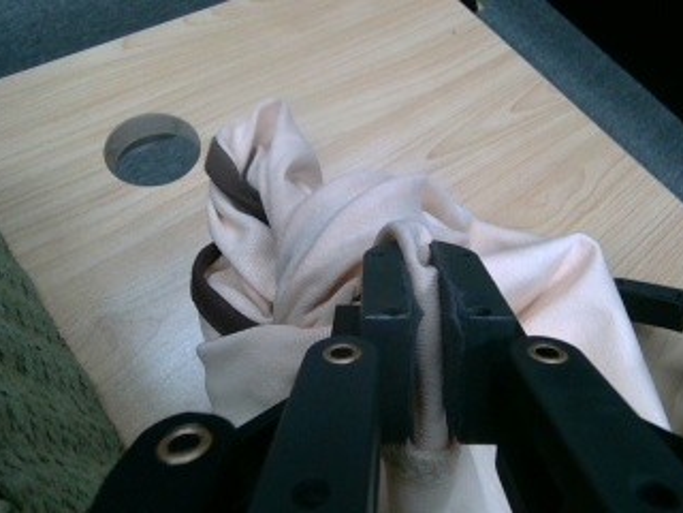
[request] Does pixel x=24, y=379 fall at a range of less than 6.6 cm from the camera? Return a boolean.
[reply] False
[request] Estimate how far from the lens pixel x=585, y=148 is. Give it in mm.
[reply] In this image, the depth of pixel x=585, y=148 is roughly 296 mm.
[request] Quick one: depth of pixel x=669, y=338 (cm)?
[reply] The z-distance from the camera to pixel x=669, y=338 is 24.0 cm.
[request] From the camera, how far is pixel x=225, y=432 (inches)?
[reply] From where the picture was taken, pixel x=225, y=432 is about 2.4 in away.
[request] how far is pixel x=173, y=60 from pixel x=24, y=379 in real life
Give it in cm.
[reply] Measured in 3D, the distance from pixel x=24, y=379 to pixel x=173, y=60 is 21.7 cm.
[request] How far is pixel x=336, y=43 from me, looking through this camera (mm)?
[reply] In camera coordinates, pixel x=336, y=43 has a depth of 312 mm.
